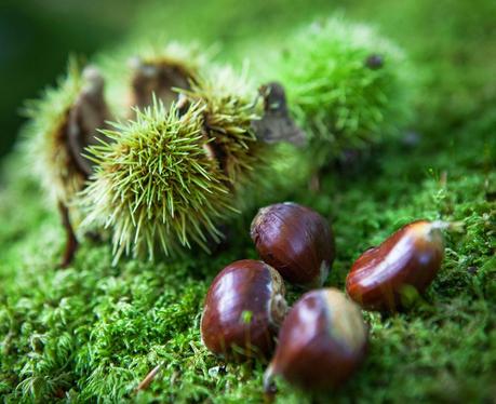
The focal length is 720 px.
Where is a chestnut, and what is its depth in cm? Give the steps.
Position in the image: (319, 341)
Edge pixels: (269, 392), (350, 300)
Size in the image = √((350 - 269)² + (392 - 300)²) = 123 px
True size ≈ 3.0 cm
Distance = focal length × true size / size in the image = 720 × 3.0 / 123 = 17.6 cm
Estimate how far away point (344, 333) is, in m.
0.176
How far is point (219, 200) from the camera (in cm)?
22.2
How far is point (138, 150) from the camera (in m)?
0.213
